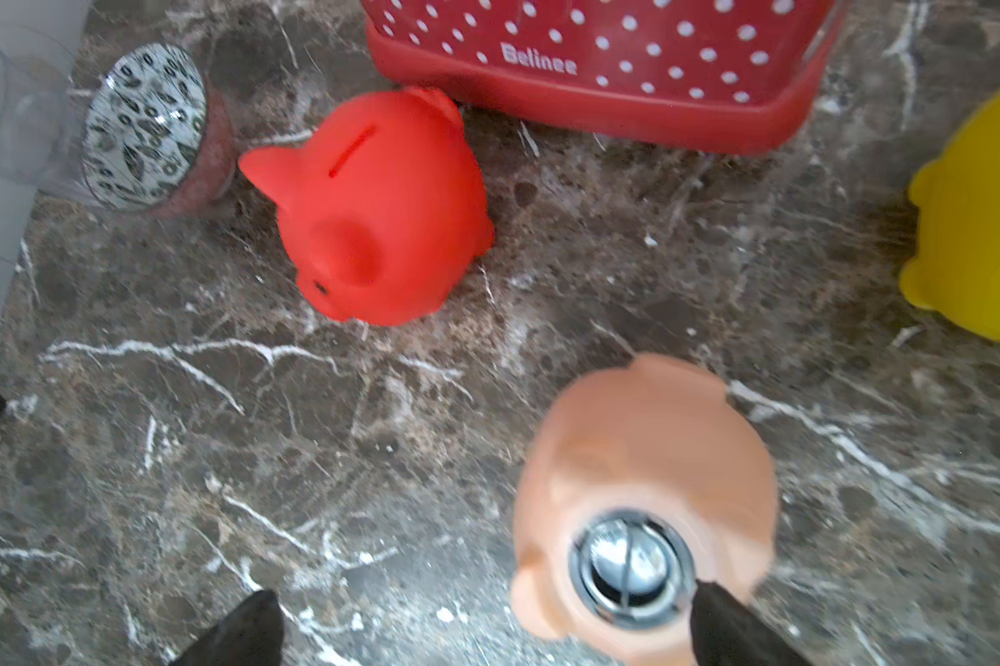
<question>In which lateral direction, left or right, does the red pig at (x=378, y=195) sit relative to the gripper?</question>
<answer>left</answer>
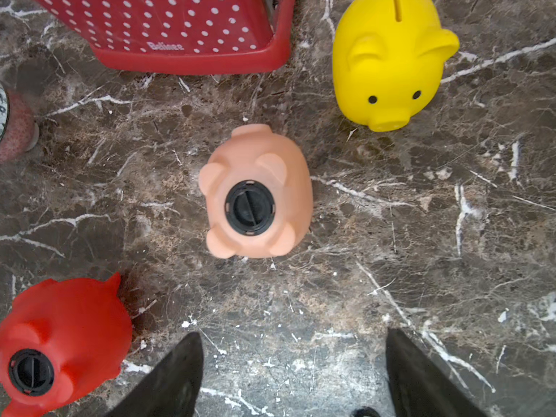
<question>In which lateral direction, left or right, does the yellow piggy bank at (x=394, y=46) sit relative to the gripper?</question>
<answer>right</answer>
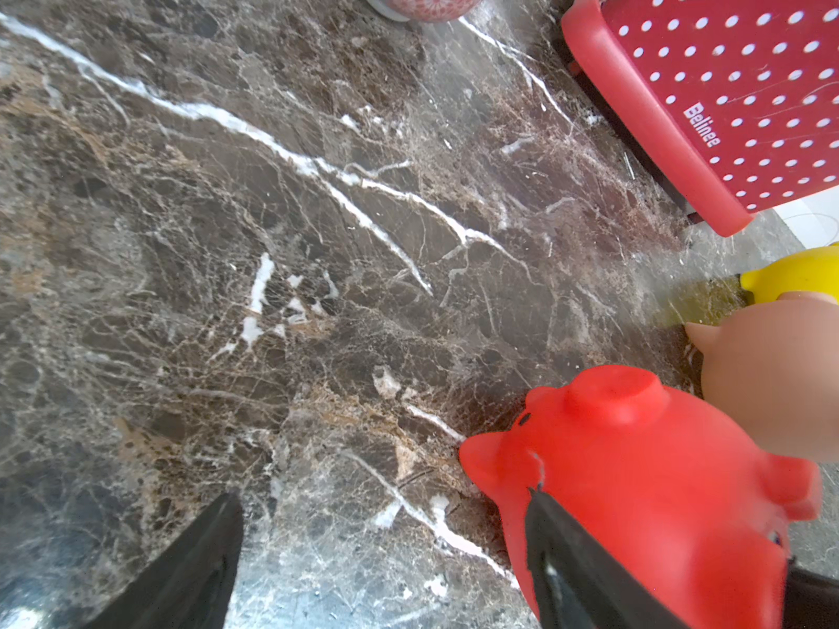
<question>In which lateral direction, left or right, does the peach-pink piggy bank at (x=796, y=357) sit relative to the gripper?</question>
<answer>right</answer>
